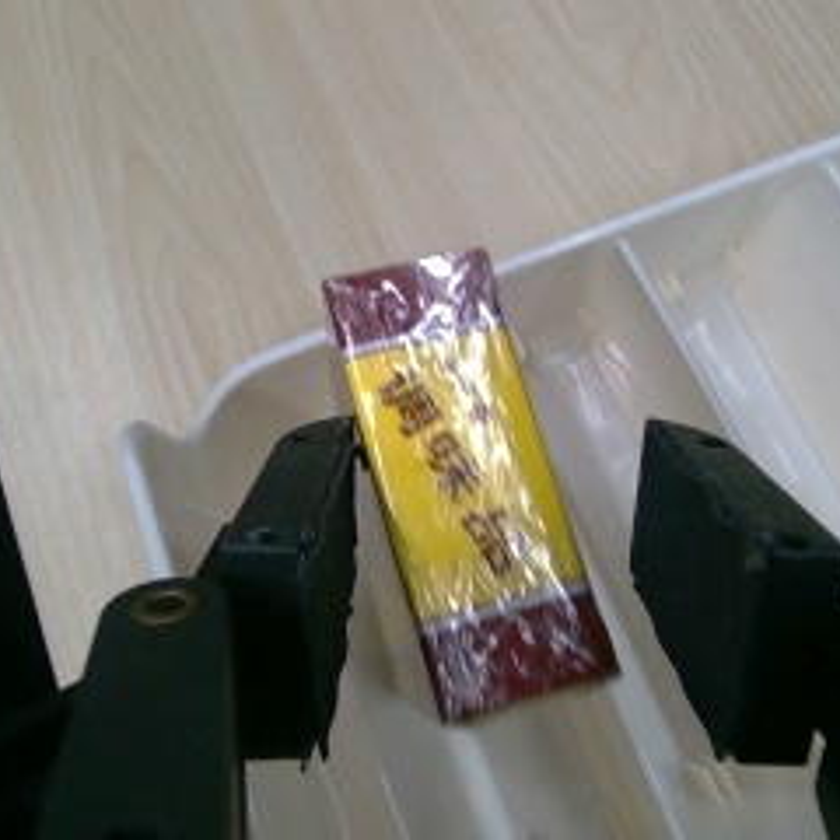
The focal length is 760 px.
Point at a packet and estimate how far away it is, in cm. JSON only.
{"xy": [512, 638], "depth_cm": 11.4}
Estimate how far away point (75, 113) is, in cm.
26.0
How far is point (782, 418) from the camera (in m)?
0.228
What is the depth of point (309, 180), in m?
0.252
